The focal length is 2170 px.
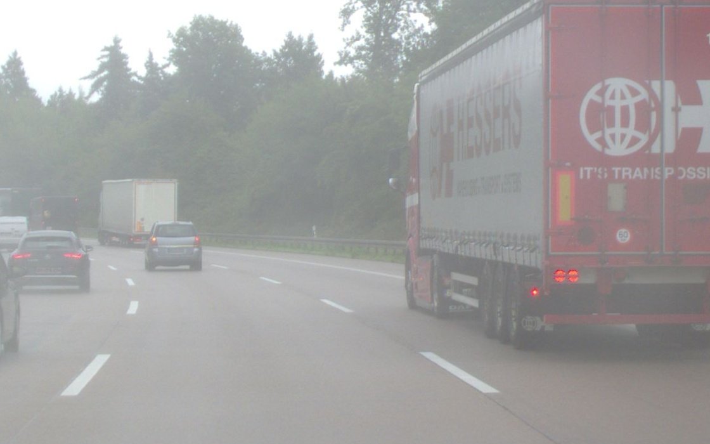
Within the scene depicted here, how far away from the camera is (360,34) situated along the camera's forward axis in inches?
886

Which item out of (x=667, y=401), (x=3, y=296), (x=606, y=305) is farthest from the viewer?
(x=606, y=305)

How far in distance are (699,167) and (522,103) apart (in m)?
1.94

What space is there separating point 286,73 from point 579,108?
3.03 meters

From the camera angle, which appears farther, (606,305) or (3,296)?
(606,305)

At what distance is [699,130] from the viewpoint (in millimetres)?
22331

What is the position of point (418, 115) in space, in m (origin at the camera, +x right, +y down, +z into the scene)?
(0.65, -1.09, 22.55)

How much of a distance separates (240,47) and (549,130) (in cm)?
330

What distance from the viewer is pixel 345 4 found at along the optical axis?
2249 cm

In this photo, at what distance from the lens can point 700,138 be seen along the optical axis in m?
22.4

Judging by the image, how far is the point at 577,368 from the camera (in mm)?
22403

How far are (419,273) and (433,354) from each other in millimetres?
849

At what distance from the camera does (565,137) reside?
73.8 ft

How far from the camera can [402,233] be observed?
22.5m

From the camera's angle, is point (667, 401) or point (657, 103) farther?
point (657, 103)

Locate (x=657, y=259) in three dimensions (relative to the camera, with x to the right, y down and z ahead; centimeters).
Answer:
(311, 38, 2244)

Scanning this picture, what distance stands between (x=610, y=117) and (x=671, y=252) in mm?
1511

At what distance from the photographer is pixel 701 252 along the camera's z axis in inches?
884

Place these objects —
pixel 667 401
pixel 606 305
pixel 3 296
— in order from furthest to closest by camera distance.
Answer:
pixel 606 305 > pixel 3 296 > pixel 667 401

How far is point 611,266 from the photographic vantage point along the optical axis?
73.5ft

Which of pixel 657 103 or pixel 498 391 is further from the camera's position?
pixel 657 103

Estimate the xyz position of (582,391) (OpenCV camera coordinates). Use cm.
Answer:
(233, 173, 2233)

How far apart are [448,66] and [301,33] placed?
155cm
